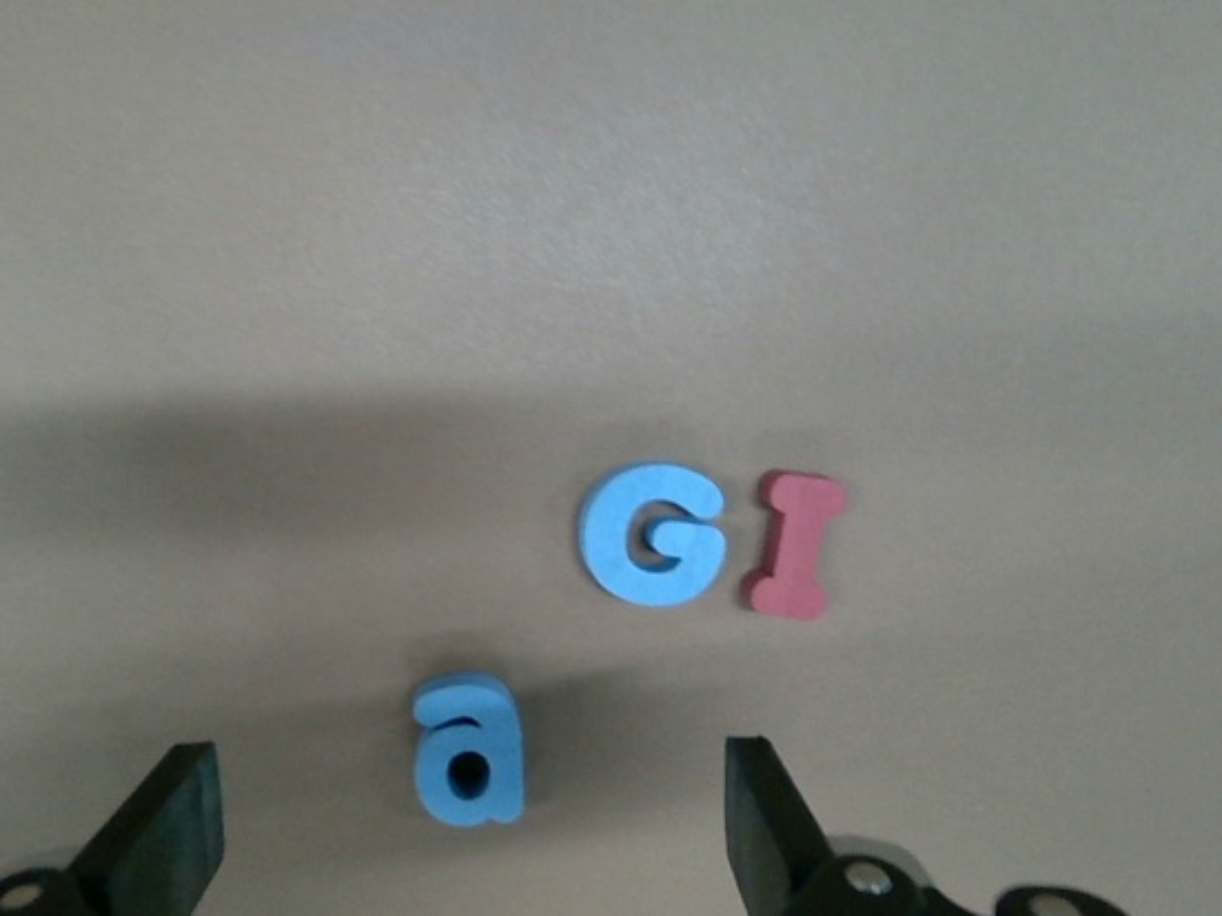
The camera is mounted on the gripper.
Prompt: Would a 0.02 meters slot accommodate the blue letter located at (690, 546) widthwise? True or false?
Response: False.

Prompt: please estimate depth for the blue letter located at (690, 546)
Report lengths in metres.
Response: Around 0.185 meters.

